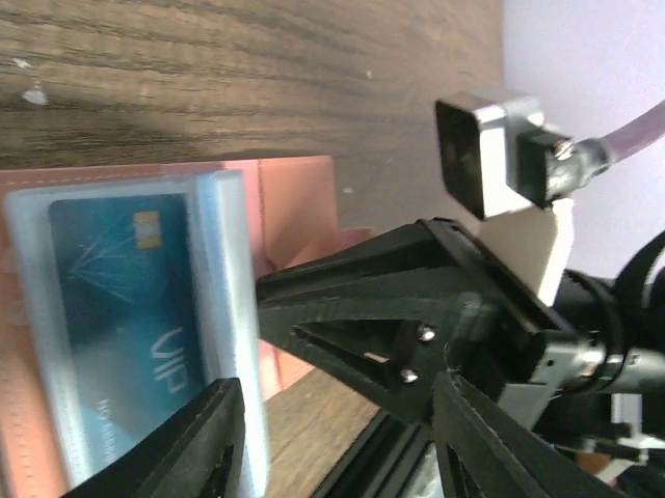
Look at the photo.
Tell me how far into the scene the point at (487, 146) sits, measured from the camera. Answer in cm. about 13.5 cm
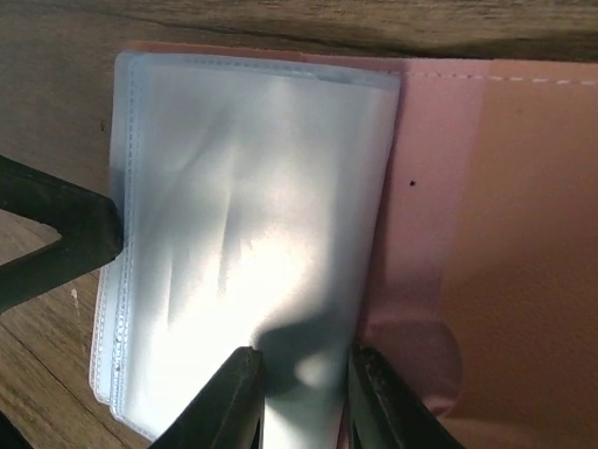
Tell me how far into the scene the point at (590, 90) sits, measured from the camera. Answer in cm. about 7.0 cm
